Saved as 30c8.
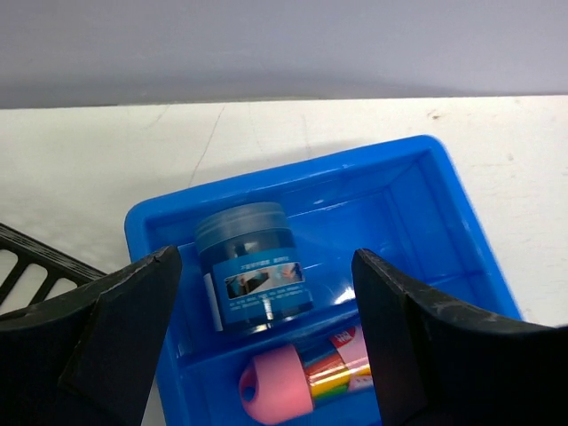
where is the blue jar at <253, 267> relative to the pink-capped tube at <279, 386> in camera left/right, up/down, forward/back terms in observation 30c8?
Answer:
15 mm left; 70 mm up; 4 mm back.
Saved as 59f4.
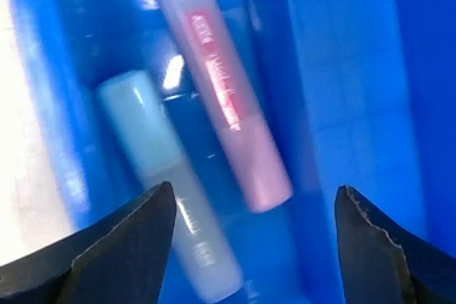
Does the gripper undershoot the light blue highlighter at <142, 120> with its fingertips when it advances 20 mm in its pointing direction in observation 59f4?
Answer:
Yes.
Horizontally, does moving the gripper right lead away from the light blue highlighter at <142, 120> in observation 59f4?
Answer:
Yes.
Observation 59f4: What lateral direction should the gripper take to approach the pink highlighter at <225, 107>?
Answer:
Left.
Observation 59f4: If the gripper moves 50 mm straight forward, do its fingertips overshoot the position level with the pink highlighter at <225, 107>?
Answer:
No.
